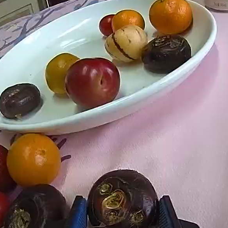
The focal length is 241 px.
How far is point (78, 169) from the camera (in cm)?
16.4
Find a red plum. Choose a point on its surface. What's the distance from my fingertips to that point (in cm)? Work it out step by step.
Where the fingertips would meet: at (125, 208), depth ~ 12.9 cm
Red plum: at (92, 81), depth ~ 16.3 cm
Forward = object depth - fingertip depth = 16.3 - 12.9 = 3.4 cm
Right of the fingertips ~ -2.3 cm
Down from the fingertips ~ -7.9 cm
Distance = sqrt(forward**2 + right**2 + down**2) = sqrt(3.4**2 + (-2.3)**2 + (-7.9)**2) = 8.9 cm
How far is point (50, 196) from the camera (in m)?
0.131
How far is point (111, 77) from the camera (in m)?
0.169
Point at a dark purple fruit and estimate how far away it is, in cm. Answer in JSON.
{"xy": [123, 205], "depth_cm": 11.3}
